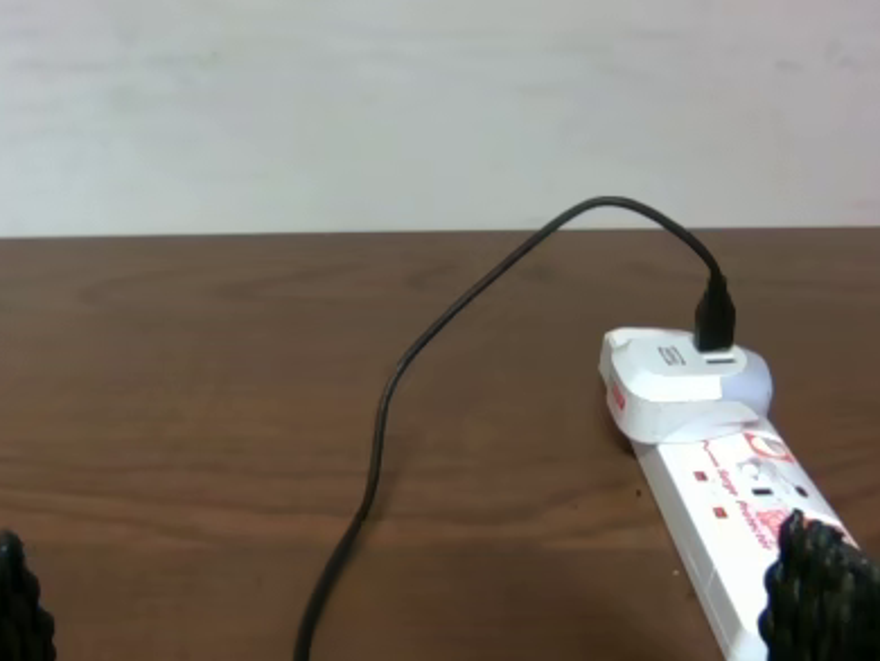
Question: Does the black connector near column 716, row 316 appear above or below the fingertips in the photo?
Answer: In the photo, the black connector near column 716, row 316 is above the fingertips.

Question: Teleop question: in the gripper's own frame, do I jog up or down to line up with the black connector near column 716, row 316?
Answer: Shift down.

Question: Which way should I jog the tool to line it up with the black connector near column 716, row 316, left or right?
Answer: From what I can see, right.

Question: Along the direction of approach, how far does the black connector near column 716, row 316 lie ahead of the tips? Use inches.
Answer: Roughly 9.4 in ahead of the tips.

